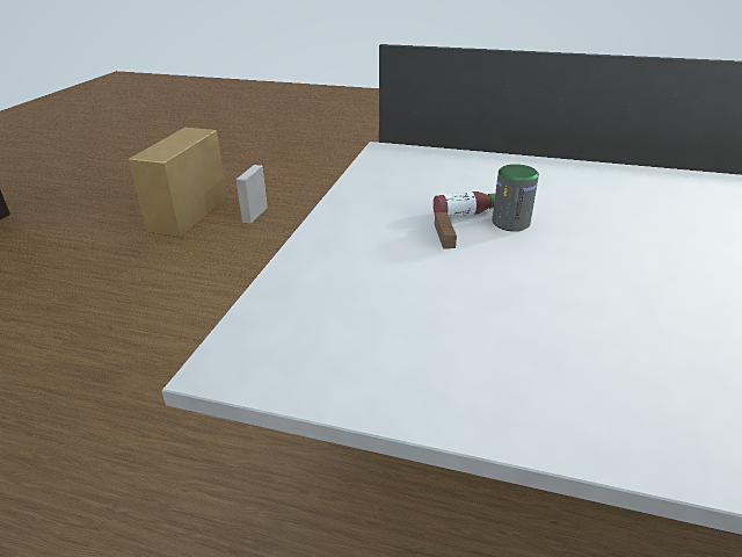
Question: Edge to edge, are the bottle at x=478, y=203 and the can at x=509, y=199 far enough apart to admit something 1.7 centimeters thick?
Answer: No.

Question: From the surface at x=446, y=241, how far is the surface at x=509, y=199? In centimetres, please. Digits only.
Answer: 14.7

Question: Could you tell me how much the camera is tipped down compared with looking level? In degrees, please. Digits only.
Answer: 33

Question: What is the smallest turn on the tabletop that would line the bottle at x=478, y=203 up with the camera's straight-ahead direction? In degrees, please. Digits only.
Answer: 76

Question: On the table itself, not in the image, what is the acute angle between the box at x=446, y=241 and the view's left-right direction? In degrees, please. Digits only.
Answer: 86

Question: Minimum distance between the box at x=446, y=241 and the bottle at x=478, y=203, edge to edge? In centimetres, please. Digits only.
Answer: 0.9

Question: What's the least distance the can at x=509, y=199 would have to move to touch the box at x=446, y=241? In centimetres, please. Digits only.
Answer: 9.1

